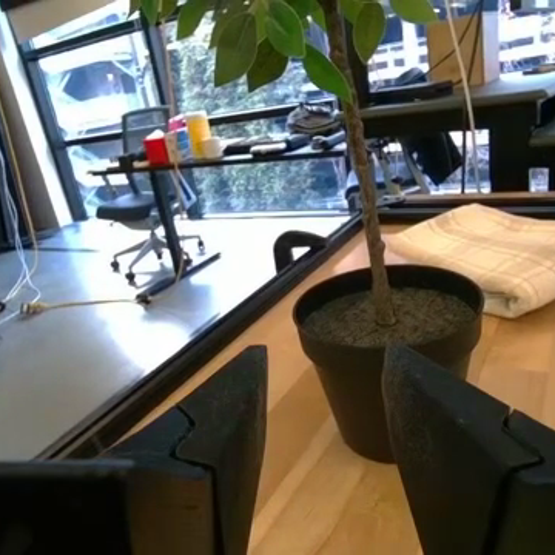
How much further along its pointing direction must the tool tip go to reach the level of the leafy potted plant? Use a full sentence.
Only counting the approach direction, the leafy potted plant is forward of the fingertip plane by 22.2 cm.
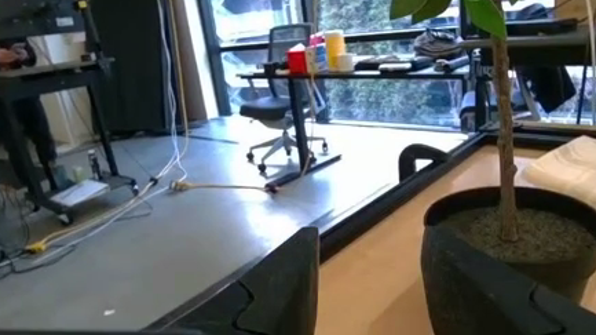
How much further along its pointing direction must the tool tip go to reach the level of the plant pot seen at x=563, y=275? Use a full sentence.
Only counting the approach direction, the plant pot seen at x=563, y=275 is forward of the fingertip plane by 13.9 cm.
